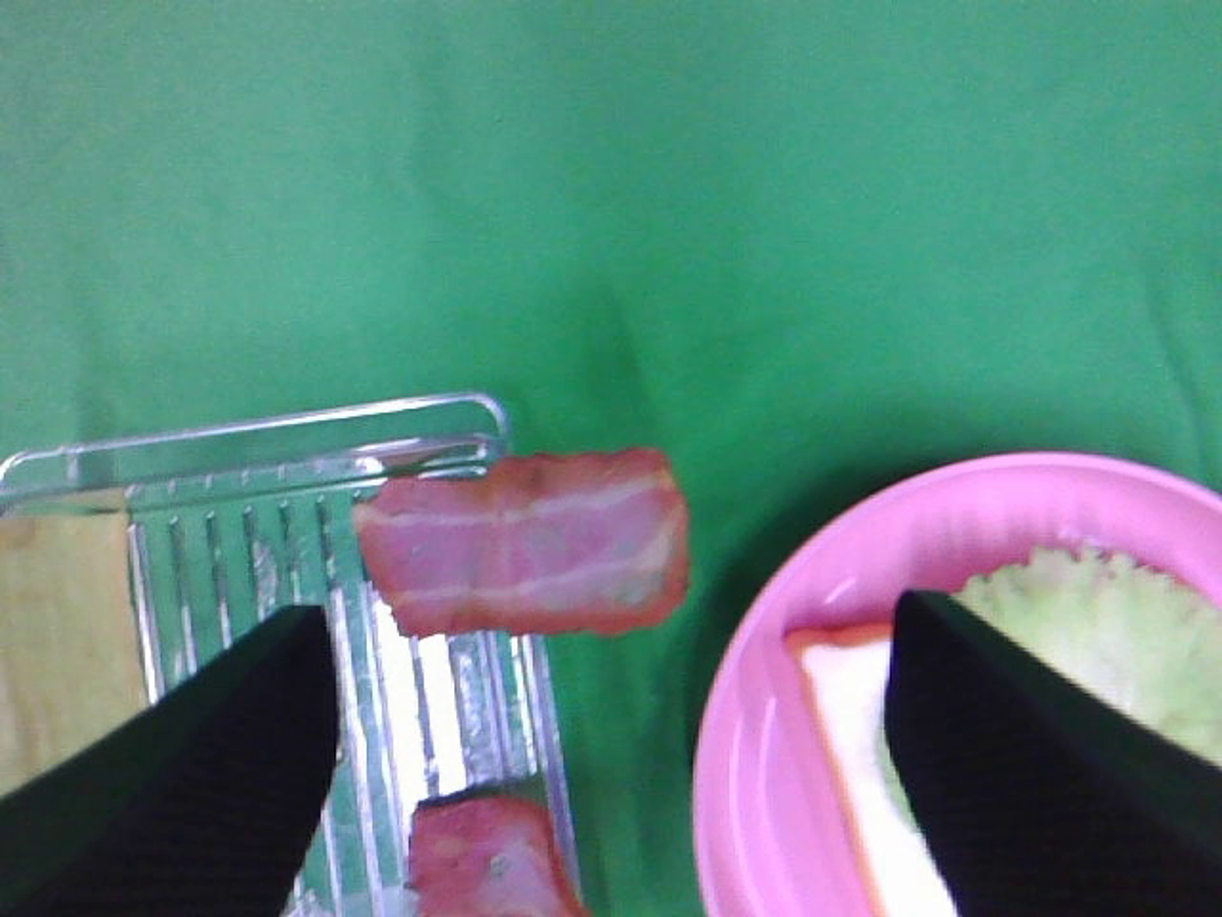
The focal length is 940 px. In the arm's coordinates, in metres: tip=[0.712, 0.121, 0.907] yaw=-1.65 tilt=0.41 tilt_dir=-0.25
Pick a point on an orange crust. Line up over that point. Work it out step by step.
Orange crust: pixel (854, 635)
Where the gripper would land: (565, 571)
Error right in the picture ≈ 0.089 m
Error up in the picture ≈ -0.025 m
Picture right, in the arm's axes = (cos(yaw), sin(yaw)) = (cos(-1.65), sin(-1.65)) = (-0.079, -0.997)
Picture up, in the arm's axes = (-sin(yaw), cos(yaw)) = (0.997, -0.079)
Move = error right × picture right + error up × picture up = 0.089 × (-0.079, -0.997) + (-0.025) × (0.997, -0.079) = (-0.032, -0.087) m
Target = tip + move = (0.712, 0.121) + (-0.032, -0.087) = (0.680, 0.034) m
Length of the move = √((-0.032)² + (-0.087)²) = 0.093 m
Lined up before moving (within 0.02 m)? 0.093 ≥ 0.02, so no
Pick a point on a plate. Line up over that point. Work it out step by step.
Plate: pixel (774, 854)
Where the gripper would land: (565, 571)
Error right in the picture ≈ 0.066 m
Error up in the picture ≈ -0.090 m
Picture right, in the arm's axes = (cos(yaw), sin(yaw)) = (cos(-1.65), sin(-1.65)) = (-0.079, -0.997)
Picture up, in the arm's axes = (-sin(yaw), cos(yaw)) = (0.997, -0.079)
Move = error right × picture right + error up × picture up = 0.066 × (-0.079, -0.997) + (-0.090) × (0.997, -0.079) = (-0.095, -0.059) m
Target = tip + move = (0.712, 0.121) + (-0.095, -0.059) = (0.617, 0.062) m
Length of the move = √((-0.095)² + (-0.059)²) = 0.112 m
Lined up before moving (within 0.02 m)? 0.112 ≥ 0.02, so no
